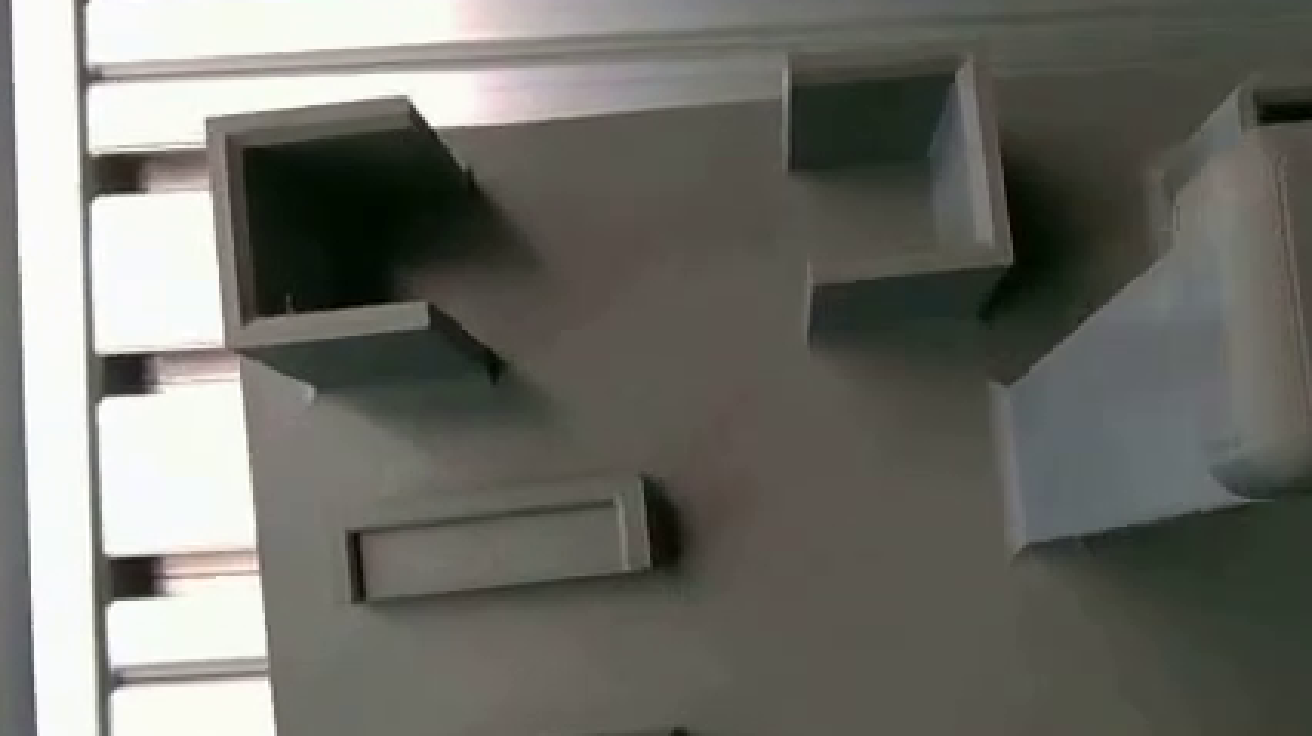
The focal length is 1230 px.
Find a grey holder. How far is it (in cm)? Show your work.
Pixel: (324, 189)
Edges: (336, 107), (365, 383)
Size in pixels = √((365 - 336)² + (383 - 107)²) = 278 px
Physical size ≈ 4.7 cm
Depth = focal length · physical size / size in pixels = 1230 · 4.7 / 278 = 20.8 cm
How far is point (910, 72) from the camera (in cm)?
19.6
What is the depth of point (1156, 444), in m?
0.128
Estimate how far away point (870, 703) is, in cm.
23.0
